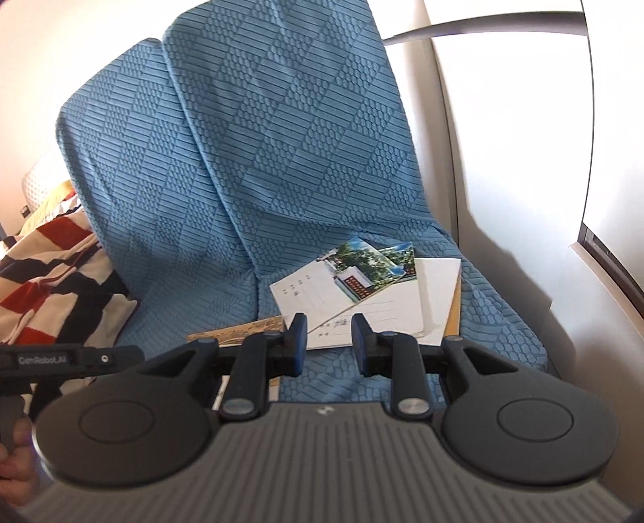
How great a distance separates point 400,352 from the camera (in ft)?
0.268

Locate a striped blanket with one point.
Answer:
(52, 278)

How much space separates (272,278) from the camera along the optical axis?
0.552 meters

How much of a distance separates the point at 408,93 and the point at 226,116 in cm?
33.6

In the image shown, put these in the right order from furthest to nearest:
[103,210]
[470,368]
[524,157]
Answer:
[103,210]
[524,157]
[470,368]

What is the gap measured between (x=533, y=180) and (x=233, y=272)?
53.9 cm

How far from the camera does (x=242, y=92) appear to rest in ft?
1.371

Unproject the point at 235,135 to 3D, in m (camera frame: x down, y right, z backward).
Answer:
(-0.189, -0.150, -0.447)

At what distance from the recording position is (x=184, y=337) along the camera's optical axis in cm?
49.8

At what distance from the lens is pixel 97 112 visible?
41.6cm

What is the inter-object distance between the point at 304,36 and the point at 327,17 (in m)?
0.051

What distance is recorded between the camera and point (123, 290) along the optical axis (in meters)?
0.602

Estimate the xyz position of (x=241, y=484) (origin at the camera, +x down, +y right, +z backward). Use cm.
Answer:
(3.8, -1.4, -3.5)

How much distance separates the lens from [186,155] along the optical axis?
465 millimetres

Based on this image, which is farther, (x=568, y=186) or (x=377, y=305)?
(x=377, y=305)

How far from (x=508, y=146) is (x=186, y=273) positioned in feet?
2.101

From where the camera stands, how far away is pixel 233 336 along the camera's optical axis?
0.450 meters

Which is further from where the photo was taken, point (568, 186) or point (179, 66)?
point (179, 66)
